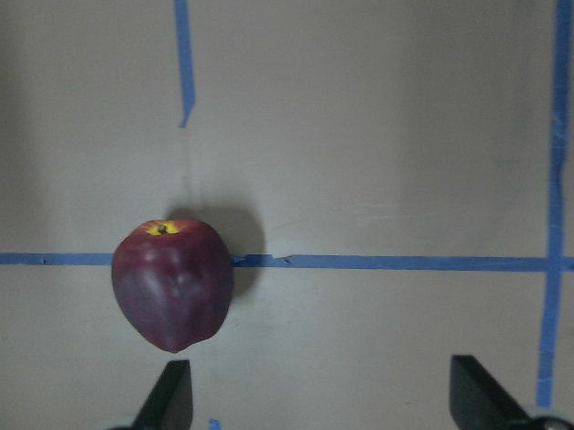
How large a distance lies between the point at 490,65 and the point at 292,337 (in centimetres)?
22.9

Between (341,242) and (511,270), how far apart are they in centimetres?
11.4

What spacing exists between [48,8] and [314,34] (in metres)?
0.195

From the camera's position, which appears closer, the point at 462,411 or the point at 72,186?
the point at 462,411

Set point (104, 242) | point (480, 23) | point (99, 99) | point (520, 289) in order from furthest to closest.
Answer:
point (104, 242), point (99, 99), point (520, 289), point (480, 23)

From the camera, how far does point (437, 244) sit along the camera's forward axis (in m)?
0.289

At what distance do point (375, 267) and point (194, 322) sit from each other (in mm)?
128

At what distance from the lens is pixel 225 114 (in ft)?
0.976

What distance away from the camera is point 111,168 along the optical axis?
32.1 centimetres

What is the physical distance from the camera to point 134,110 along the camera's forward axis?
0.309 meters

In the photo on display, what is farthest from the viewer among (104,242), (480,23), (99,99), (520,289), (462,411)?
(104,242)

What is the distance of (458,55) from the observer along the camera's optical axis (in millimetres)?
265

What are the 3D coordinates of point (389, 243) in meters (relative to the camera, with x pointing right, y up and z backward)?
(0.071, -0.020, -0.295)

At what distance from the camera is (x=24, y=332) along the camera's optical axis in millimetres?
364

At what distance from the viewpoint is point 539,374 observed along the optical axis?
295 mm

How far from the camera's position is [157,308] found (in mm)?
264

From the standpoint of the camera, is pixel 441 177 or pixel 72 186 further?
pixel 72 186

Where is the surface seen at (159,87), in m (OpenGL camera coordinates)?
(-0.090, 0.091, -0.302)

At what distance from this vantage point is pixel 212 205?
312 millimetres

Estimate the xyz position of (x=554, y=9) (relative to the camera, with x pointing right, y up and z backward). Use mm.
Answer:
(160, 123, -252)

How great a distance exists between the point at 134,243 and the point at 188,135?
0.287ft

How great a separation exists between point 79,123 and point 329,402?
0.929ft

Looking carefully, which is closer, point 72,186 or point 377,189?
point 377,189
